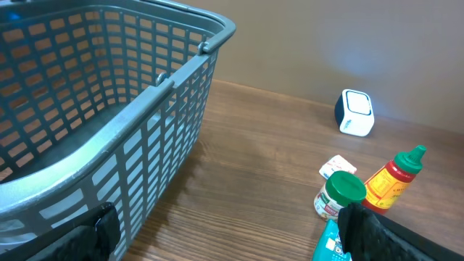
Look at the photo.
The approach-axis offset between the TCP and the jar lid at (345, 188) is 260 millimetres.
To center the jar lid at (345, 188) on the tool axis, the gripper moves 201 millimetres to the right and 203 millimetres down.
